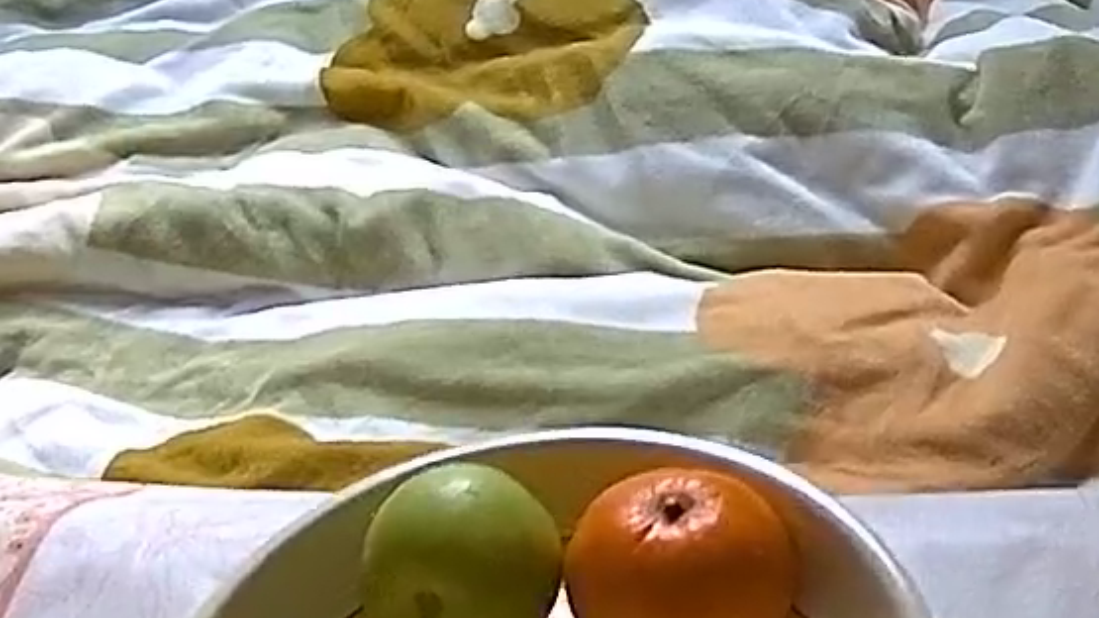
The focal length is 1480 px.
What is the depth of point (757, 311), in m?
0.790
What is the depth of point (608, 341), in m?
0.781
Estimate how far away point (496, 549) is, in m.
0.375
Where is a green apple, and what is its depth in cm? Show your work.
Pixel: (456, 549)
Edge pixels: (363, 566), (561, 566)
Size in the image = 561 - 363 = 198 px
Real size ~ 5.2 cm
Depth = focal length * real size / size in the image = 1480 * 5.2 / 198 = 38.9 cm
